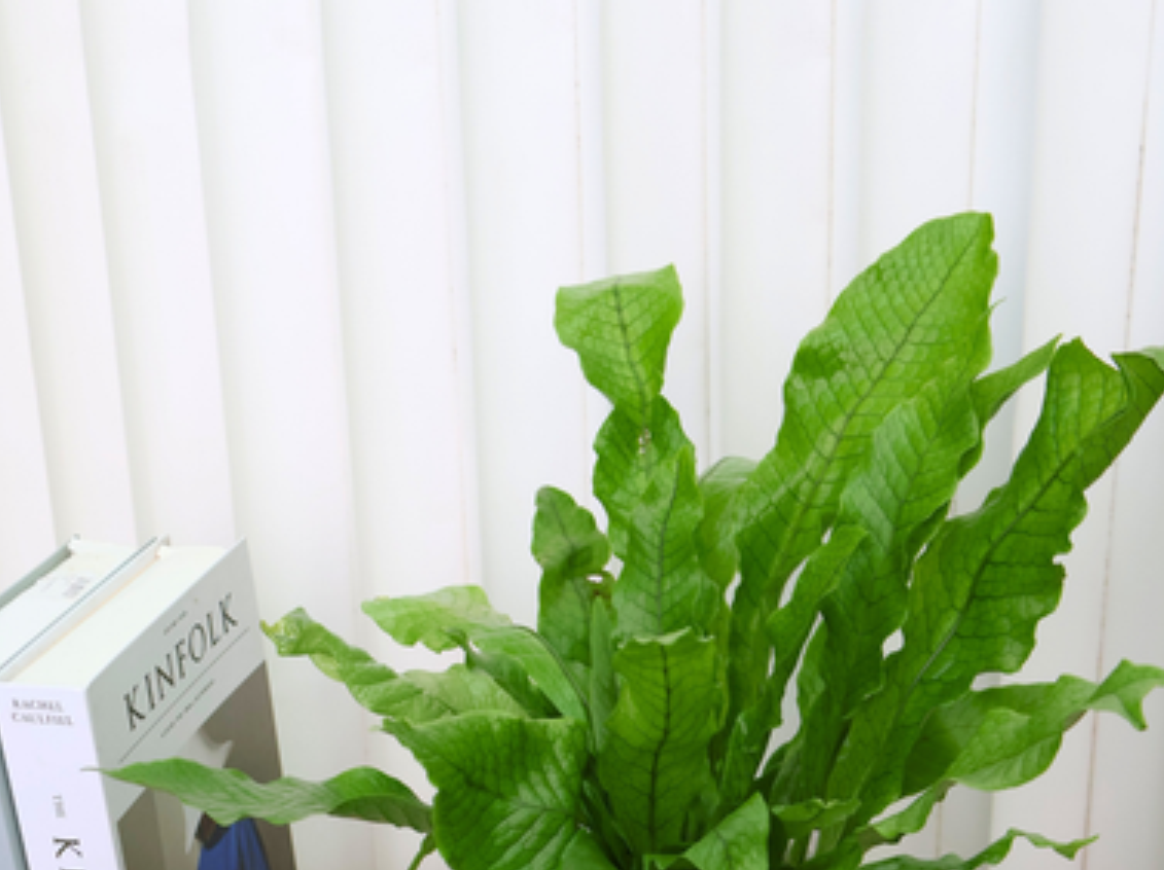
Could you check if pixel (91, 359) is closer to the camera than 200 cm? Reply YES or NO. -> YES.
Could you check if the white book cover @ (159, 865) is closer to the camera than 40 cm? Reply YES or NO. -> NO.
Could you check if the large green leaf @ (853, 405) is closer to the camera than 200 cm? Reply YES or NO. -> YES.
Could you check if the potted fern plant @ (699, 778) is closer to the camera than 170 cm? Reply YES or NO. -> YES.
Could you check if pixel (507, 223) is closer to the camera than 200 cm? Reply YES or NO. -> YES.
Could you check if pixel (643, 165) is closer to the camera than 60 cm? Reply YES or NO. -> NO.
